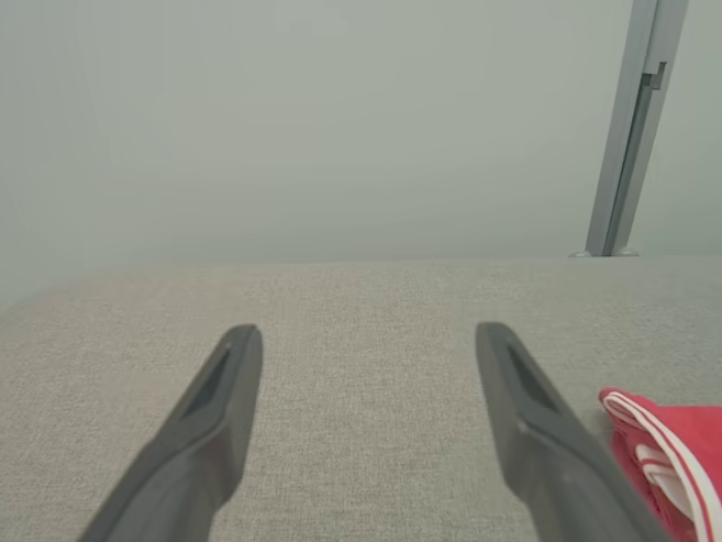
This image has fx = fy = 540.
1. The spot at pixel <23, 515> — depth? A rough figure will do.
26 cm
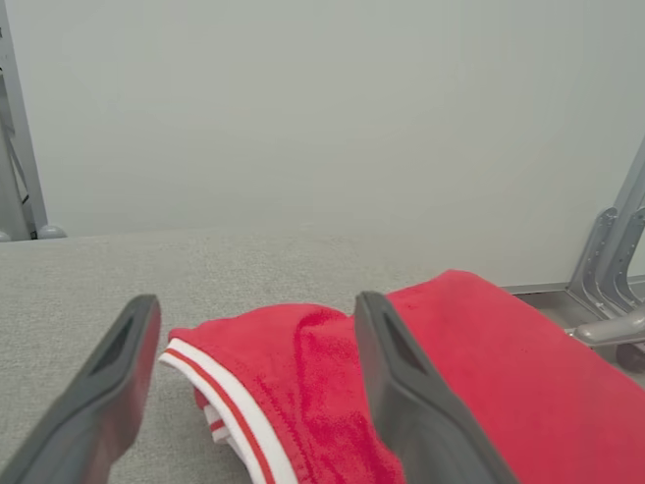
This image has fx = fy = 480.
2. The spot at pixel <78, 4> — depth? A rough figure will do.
56 cm
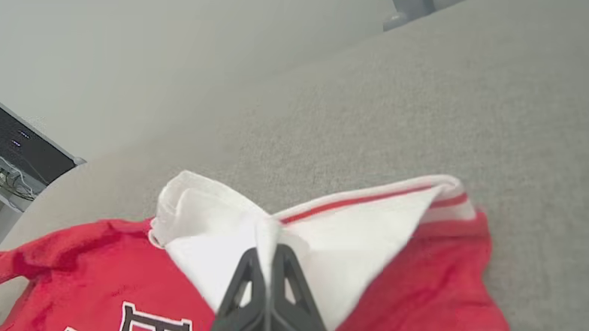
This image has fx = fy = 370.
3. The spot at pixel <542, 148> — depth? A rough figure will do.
19 cm
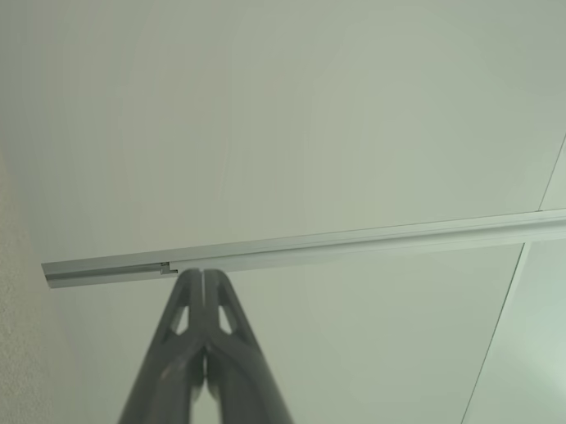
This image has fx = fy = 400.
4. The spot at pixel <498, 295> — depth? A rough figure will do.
112 cm
